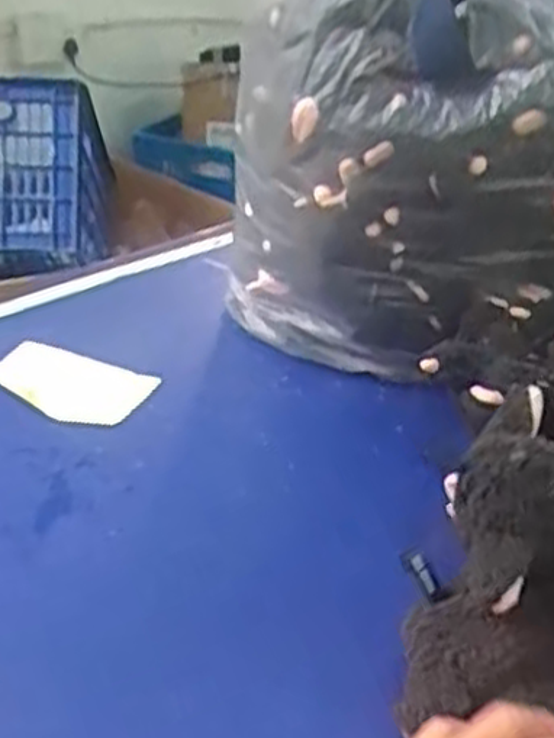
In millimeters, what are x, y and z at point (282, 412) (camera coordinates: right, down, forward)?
(4, 34, 762)

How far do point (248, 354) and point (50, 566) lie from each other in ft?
1.07

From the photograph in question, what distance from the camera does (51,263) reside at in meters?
1.62

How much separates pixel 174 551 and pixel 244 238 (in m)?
0.37

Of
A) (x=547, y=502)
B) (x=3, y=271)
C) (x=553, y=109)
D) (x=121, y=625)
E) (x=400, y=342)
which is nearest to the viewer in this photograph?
(x=547, y=502)

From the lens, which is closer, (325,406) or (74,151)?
(325,406)

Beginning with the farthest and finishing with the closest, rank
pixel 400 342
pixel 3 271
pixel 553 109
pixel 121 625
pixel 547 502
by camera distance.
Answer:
pixel 3 271 → pixel 400 342 → pixel 553 109 → pixel 121 625 → pixel 547 502

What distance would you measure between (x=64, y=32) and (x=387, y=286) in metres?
1.68

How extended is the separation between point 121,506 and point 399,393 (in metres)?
0.27

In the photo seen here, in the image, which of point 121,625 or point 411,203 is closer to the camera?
point 121,625

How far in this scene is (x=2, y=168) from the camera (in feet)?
5.33

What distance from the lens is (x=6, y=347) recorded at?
788 mm

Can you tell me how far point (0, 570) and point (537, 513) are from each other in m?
0.30

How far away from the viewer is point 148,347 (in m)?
0.82

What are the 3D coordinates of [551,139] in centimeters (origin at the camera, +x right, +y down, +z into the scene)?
(19.9, -16.5, 72.6)

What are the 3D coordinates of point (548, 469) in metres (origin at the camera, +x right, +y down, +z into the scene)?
(0.132, 0.048, 0.469)

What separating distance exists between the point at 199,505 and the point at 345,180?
0.29 meters

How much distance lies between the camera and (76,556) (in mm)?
574

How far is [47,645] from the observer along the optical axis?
504 mm

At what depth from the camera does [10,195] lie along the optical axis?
1.63 meters

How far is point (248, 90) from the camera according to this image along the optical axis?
851 mm

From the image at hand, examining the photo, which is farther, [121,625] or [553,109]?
[553,109]

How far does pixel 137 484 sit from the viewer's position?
64.5cm
